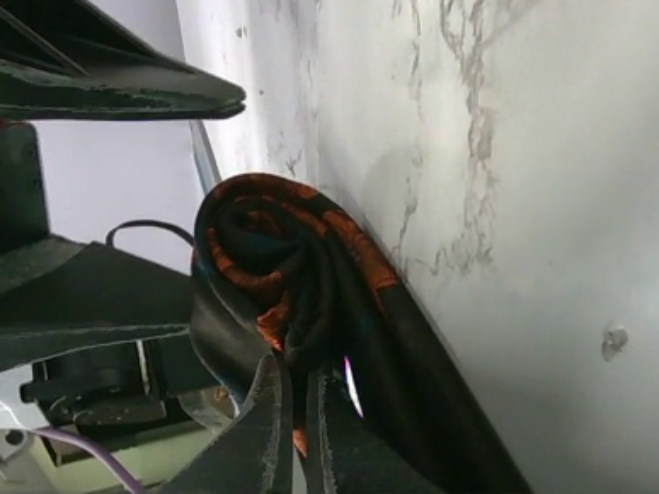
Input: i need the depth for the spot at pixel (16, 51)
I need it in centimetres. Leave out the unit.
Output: 16.0
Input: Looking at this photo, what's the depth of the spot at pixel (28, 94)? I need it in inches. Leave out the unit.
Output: 5.7
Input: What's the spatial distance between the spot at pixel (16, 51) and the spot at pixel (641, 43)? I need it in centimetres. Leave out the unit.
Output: 14.7
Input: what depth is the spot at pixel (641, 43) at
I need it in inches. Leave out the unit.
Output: 2.3
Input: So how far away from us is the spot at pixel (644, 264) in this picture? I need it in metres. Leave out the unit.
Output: 0.064
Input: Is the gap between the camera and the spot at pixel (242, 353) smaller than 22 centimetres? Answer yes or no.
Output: yes
